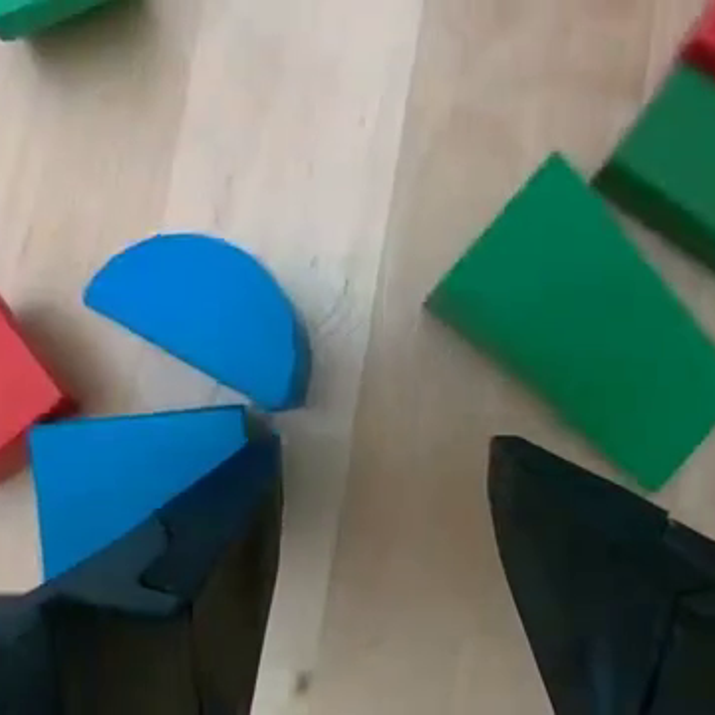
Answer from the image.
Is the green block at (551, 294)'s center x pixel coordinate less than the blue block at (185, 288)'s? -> no
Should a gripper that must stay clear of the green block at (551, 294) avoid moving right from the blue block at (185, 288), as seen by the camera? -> yes
